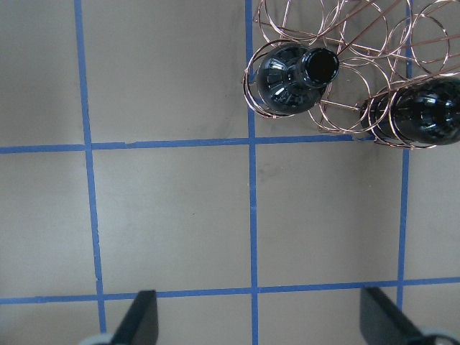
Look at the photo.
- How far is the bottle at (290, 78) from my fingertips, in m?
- 0.215 meters
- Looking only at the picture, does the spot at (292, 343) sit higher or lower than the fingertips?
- lower
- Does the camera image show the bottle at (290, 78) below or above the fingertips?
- above
